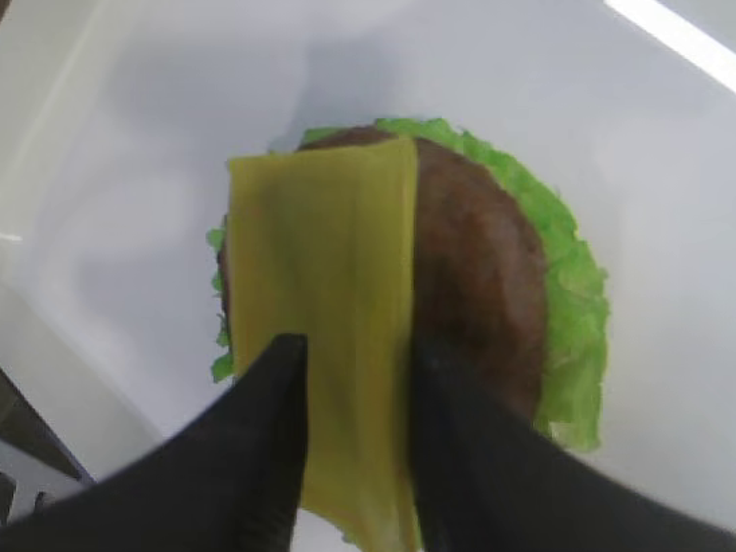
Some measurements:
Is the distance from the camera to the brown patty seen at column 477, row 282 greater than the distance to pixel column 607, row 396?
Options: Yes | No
No

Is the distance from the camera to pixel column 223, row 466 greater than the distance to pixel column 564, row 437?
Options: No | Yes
No

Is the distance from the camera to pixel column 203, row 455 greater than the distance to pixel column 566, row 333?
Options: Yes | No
No

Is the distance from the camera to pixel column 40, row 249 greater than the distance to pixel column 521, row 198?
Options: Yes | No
Yes

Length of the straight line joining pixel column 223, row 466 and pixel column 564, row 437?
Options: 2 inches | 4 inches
4 inches

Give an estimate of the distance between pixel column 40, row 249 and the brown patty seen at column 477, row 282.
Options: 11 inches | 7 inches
7 inches

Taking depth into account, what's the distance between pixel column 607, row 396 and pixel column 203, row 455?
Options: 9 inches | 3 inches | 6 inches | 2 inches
6 inches

